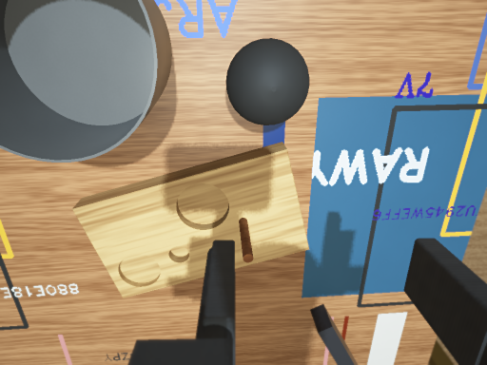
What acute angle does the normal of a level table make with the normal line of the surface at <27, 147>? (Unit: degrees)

About 89 degrees

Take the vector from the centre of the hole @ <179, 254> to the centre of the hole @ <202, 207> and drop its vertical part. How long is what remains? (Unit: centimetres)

About 3.9 centimetres

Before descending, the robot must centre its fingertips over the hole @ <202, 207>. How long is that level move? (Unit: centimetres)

About 5.2 centimetres

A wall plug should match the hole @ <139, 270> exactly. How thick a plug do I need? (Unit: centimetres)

About 2.7 centimetres

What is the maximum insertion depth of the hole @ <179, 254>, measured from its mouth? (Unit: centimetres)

About 0.7 centimetres

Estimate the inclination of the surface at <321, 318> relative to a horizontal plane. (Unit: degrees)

About 90 degrees

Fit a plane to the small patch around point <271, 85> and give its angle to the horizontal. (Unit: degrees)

About 7 degrees

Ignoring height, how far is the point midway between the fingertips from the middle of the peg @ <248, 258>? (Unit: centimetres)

About 3.7 centimetres

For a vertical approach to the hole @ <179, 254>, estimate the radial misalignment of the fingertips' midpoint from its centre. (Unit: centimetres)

About 8.4 centimetres

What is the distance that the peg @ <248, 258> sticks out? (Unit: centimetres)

About 3.8 centimetres

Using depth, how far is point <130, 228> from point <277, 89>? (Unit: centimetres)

About 12.4 centimetres

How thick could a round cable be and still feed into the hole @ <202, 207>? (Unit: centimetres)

About 3.3 centimetres

